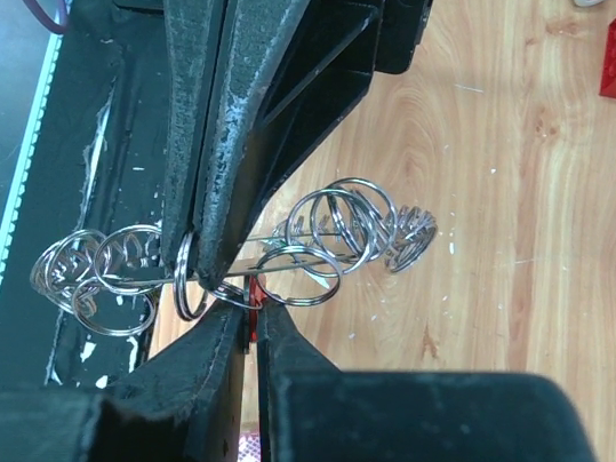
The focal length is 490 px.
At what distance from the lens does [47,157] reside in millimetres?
384

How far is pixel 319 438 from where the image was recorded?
0.104 feet

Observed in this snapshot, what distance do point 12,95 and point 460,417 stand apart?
463mm

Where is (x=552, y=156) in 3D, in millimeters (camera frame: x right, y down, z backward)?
(189, -58, -396)

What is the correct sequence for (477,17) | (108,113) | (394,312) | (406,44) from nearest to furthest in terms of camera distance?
1. (406,44)
2. (394,312)
3. (108,113)
4. (477,17)

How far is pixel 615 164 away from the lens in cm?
39.5

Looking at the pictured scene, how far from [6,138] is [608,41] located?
495mm

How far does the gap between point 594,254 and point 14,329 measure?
442 mm

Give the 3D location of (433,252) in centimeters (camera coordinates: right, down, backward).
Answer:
(9.4, 1.6, -37.7)

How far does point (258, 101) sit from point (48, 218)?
33.9 centimetres

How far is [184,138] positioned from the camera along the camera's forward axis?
0.100 m

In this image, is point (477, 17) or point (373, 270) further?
point (477, 17)

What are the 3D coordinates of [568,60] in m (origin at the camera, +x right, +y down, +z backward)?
(0.209, -0.138, -0.413)

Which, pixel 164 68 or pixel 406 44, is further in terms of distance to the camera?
pixel 164 68

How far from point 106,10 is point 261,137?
0.384 meters

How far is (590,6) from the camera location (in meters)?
0.424

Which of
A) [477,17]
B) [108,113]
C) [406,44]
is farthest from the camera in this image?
[477,17]

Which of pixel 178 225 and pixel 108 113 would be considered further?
pixel 108 113

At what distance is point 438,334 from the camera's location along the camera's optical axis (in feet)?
1.196

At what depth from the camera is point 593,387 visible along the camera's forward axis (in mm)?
359

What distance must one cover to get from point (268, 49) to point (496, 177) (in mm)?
335

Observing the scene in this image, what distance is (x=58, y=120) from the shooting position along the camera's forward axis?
390 millimetres

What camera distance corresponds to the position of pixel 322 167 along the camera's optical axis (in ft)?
1.278
